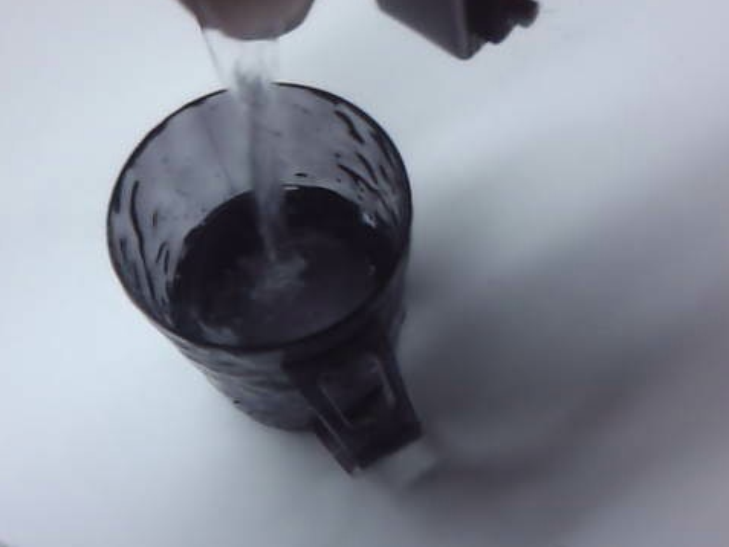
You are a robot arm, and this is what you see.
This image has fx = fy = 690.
**Quick one: depth of the cup at (260, 246)?
a: 62.4 inches b: 9.6 inches c: 33.4 inches d: 17.9 inches**
b

**So how far away from us is the stream at (255, 133) in this picture?
a: 7.9 inches b: 22.7 inches c: 13.4 inches d: 38.6 inches**
a

**I'd like the distance from the camera to pixel (178, 524).
a: 9.1 inches b: 4.5 inches**
a

**Is pixel (171, 182) further back in the scene than pixel (576, 440)?
a: Yes b: No**
b

**Which of pixel (199, 518) or pixel (443, 104) is the shorter distance from the camera?
a: pixel (443, 104) b: pixel (199, 518)**
b

**What's the distance from my viewpoint to pixel (280, 95)?
a: 12.5 inches b: 7.3 inches c: 4.2 inches**
b

